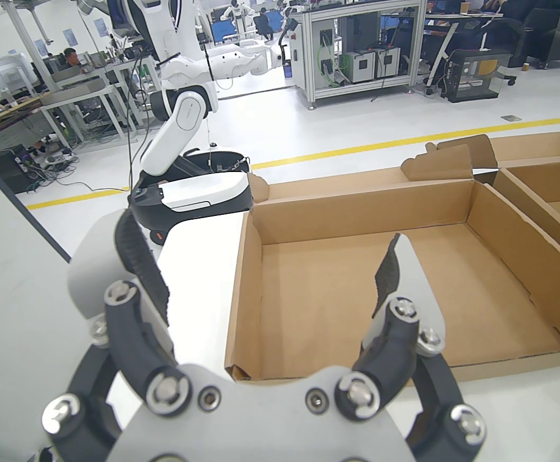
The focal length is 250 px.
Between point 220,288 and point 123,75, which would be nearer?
point 220,288

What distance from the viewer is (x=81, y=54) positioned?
292.4cm

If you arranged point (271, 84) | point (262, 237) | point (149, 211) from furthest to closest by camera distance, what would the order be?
point (271, 84) > point (149, 211) > point (262, 237)

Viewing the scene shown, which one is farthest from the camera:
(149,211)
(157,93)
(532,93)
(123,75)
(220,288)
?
(123,75)

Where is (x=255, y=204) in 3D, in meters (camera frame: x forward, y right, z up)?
(0.365, -0.035, 0.039)

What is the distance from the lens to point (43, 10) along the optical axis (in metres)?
3.425

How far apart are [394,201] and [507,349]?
20.1 cm

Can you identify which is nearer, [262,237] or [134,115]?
[262,237]

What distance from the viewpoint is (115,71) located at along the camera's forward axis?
9.353 feet

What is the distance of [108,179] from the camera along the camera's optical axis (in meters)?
2.261

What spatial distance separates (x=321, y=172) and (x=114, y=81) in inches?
121.75

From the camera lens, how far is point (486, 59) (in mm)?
2342

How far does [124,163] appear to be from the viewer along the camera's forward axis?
8.093ft

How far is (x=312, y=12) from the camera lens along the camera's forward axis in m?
2.281

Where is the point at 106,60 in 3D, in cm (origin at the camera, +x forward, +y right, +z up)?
(304.0, -232.0, 228.9)

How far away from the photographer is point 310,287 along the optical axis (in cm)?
32.2

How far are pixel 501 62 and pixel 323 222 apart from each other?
3539 mm

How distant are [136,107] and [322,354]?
3934 mm

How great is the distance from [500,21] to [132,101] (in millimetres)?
4200

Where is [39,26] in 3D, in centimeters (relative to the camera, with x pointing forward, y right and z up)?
(321.1, -369.6, 315.1)

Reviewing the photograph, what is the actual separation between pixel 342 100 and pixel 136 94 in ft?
9.039

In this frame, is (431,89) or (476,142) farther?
(431,89)

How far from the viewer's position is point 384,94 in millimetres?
2853
